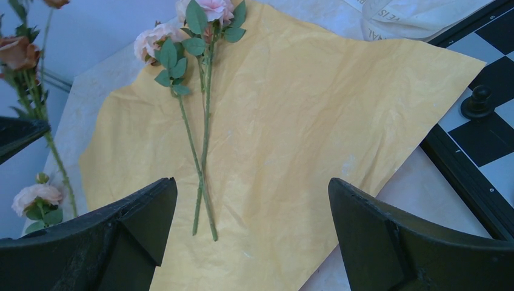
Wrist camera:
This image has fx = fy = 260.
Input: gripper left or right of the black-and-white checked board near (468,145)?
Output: Left.
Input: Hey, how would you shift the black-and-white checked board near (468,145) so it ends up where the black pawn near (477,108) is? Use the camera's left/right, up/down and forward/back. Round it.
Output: Right 0 inches, up 1 inch, back 0 inches.
